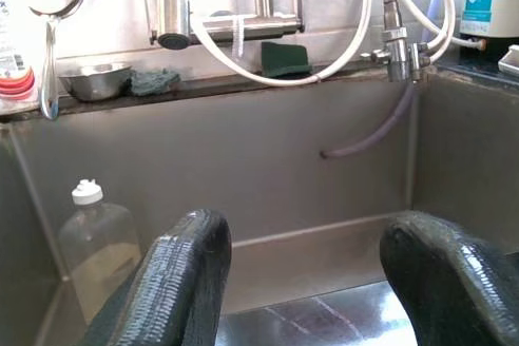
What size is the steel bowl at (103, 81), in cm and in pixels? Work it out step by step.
True size ≈ 7.1 cm
Edges: (65, 87), (129, 78)
Apparent size = √((129 − 65)² + (87 − 78)²) = 65 px
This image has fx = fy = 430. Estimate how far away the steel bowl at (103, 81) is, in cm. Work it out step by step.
Distance = focal length × true size / apparent size = 430 × 7.1 / 65 = 47.0 cm
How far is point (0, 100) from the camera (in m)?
0.459
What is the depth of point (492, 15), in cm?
50.6
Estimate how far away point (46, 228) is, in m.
0.520
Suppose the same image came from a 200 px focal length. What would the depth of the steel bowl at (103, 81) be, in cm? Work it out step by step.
Distance = focal length × true size / apparent size = 200 × 7.1 / 65 = 21.8 cm
